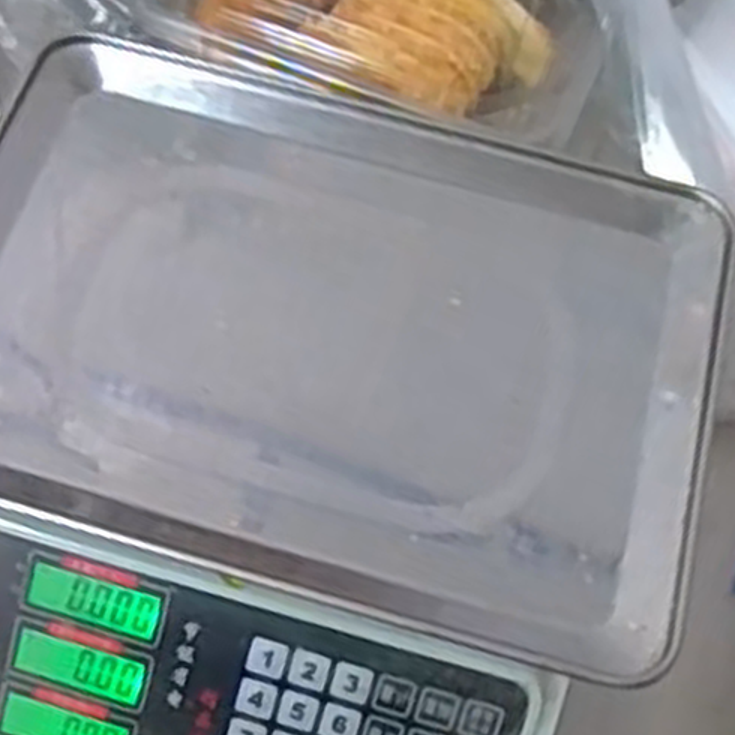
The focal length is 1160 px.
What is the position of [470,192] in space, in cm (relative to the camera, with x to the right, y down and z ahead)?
(4.4, -7.7, 53.7)

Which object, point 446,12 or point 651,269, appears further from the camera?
point 446,12

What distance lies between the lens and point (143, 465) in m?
0.456

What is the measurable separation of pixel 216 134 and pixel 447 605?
0.794 ft

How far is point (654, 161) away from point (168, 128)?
25.2 centimetres

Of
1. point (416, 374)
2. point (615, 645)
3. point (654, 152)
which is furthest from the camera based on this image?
point (654, 152)

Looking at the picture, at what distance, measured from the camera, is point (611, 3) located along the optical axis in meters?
0.646

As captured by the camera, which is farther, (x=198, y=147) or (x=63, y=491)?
(x=198, y=147)

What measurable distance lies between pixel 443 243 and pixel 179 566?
18.4 cm

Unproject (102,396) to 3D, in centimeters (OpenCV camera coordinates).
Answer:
(-11.0, 1.2, 47.0)

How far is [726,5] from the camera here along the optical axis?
708mm

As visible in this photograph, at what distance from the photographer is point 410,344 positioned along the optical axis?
498 millimetres

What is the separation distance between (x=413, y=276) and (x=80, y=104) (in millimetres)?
173

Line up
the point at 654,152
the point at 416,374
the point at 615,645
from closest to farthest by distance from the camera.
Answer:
the point at 615,645 < the point at 416,374 < the point at 654,152

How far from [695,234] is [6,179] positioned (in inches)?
11.94

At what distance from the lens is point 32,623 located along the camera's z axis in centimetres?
46.4

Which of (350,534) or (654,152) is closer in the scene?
(350,534)

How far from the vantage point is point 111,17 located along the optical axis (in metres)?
0.719

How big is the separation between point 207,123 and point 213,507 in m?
0.190

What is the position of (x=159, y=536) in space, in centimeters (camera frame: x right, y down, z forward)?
(-8.3, 6.7, 45.0)

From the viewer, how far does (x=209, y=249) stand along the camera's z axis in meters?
0.512

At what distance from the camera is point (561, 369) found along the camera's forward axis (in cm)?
49.9

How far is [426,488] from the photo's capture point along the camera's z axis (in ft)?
1.533
